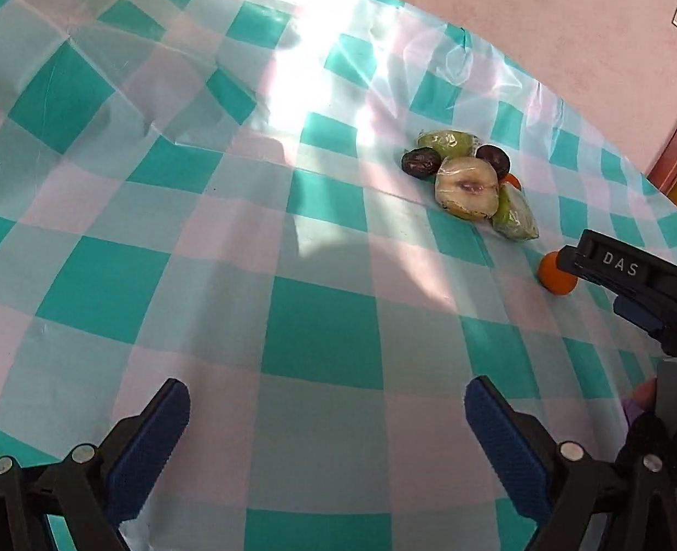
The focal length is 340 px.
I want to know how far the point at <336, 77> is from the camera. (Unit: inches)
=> Approx. 12.5 inches.
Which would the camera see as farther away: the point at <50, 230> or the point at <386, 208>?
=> The point at <386, 208>.
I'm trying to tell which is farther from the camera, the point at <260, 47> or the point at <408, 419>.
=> The point at <260, 47>.
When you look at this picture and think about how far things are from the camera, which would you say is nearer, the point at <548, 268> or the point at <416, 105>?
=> The point at <548, 268>.
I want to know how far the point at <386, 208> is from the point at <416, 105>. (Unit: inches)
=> Approx. 7.3 inches.
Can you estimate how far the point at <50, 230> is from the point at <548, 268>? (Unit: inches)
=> Approx. 14.5 inches.
